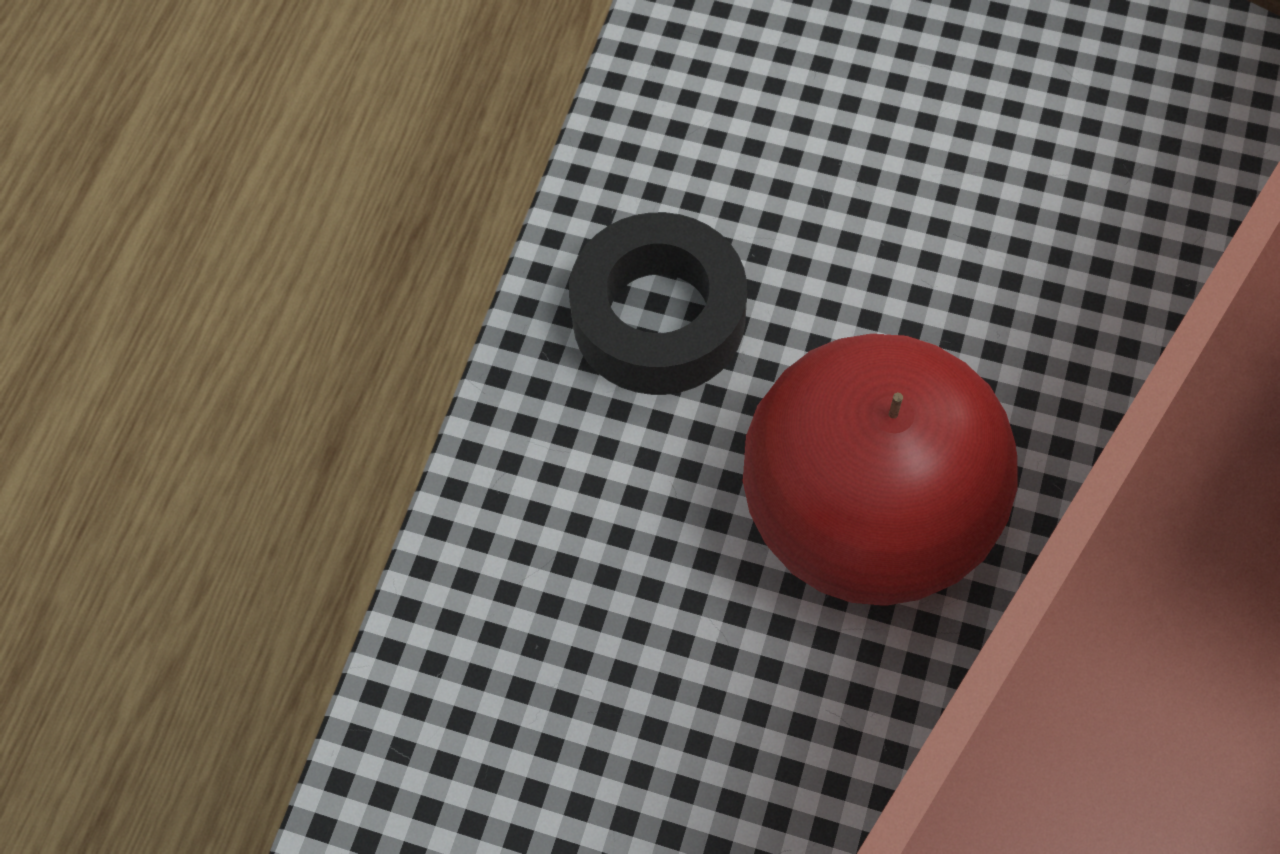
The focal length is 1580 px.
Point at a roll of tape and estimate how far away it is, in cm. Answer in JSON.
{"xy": [658, 255], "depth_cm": 50.3}
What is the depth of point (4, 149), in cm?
128.0
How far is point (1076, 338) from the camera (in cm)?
50.0
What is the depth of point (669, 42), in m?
0.55
